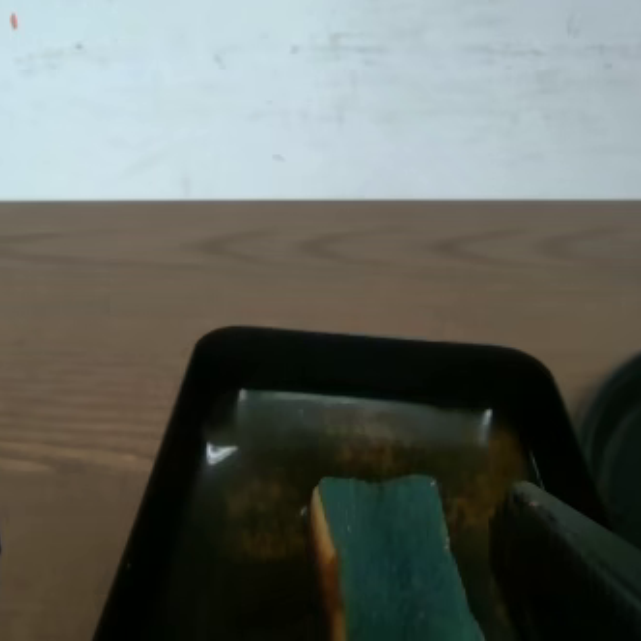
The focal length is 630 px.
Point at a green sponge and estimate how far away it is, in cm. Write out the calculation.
Position in the image: (390, 562)
Edge pixels: (316, 563), (451, 557)
Apparent span = √((451 - 316)² + (563 - 557)²) = 135 px
Physical span ≈ 5.3 cm
Distance from the camera = focal length · physical span / apparent span = 630 · 5.3 / 135 = 24.7 cm
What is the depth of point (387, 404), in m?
0.356
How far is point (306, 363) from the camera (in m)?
0.354
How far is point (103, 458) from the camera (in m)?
0.326
